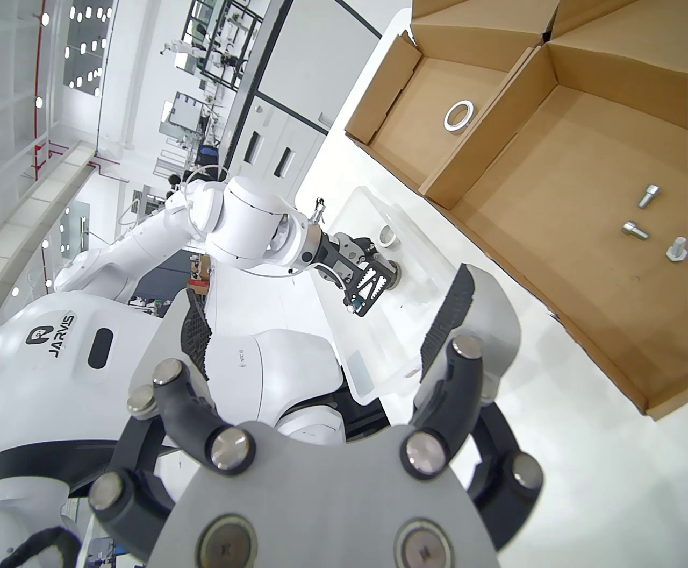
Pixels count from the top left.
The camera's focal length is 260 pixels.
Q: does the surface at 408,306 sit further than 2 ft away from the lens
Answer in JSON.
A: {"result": false}
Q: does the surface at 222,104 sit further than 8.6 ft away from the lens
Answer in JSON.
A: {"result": true}
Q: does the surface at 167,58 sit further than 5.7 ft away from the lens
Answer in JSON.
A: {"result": true}
